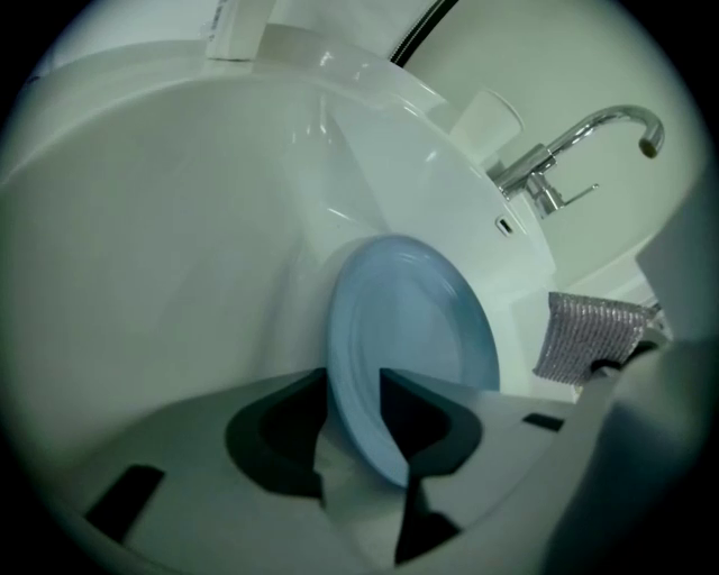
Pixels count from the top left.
<question>please estimate depth for the point at (x=406, y=149)
Use cm. Tell me briefly.</question>
<answer>13.3 centimetres, roughly.</answer>
<question>Tell me by how much the point at (x=454, y=252) is farther from the camera than the point at (x=457, y=193). Use cm. Answer in a sentence.</question>
<answer>The point at (x=454, y=252) is farther by 6.7 centimetres.</answer>
<question>What's the distance to the point at (x=348, y=144) from the camera position? Use cm. Tell me briefly.</question>
<answer>Estimated at 12.8 centimetres.</answer>
<question>Is the gap between the camera and the point at (x=378, y=217) smaller than 31 centimetres?</question>
<answer>yes</answer>
<question>Looking at this photo, what's the depth of the point at (x=469, y=272)? Use cm. Tell me briefly.</question>
<answer>Approximately 26.9 centimetres.</answer>
<question>The point at (x=454, y=252) to the point at (x=406, y=149), how far? Use cm. Tell me briefly.</question>
<answer>About 16.3 centimetres apart.</answer>
<question>How far does the camera sit from the point at (x=435, y=173)? Use cm. Tell me briefly.</question>
<answer>Looks like 15.1 centimetres.</answer>
<question>What's the distance between the point at (x=435, y=173) and the point at (x=469, y=272)? Use cm. Answer in a sentence.</question>
<answer>The distance is about 18.9 centimetres.</answer>
